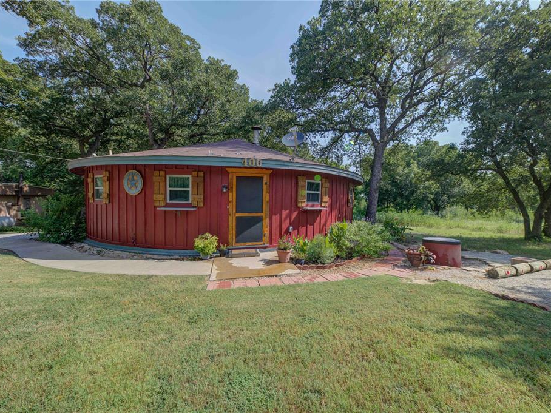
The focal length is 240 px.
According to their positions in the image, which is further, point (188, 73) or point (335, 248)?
point (188, 73)

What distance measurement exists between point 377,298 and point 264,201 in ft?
12.3

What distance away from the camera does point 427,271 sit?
4867 millimetres

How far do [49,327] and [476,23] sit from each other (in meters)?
16.1

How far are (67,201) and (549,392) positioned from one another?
10767mm

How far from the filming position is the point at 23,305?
323cm

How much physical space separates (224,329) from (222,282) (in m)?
1.59

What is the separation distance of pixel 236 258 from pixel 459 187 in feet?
67.8

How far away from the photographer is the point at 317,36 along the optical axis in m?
11.3

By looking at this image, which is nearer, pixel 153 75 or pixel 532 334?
pixel 532 334

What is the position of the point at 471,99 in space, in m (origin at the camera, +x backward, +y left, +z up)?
(-9.48, -7.98, 4.38)

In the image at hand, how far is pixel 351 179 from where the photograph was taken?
8.35 meters

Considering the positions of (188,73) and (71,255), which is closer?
(71,255)

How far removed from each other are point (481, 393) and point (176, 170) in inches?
247

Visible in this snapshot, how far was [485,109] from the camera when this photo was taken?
877 centimetres

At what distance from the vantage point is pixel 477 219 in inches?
703

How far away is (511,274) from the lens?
469 cm

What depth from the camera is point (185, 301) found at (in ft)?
11.1

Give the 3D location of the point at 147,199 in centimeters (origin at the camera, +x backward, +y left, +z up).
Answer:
(-620, 322, 17)

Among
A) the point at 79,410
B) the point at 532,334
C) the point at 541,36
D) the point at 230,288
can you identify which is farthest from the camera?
the point at 541,36

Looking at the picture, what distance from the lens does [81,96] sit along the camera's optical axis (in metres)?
14.4

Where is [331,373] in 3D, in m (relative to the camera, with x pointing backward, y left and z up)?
(-1.99, -0.47, -1.39)

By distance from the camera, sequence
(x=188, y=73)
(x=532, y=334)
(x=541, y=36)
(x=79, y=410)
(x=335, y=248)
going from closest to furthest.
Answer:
(x=79, y=410) → (x=532, y=334) → (x=335, y=248) → (x=541, y=36) → (x=188, y=73)
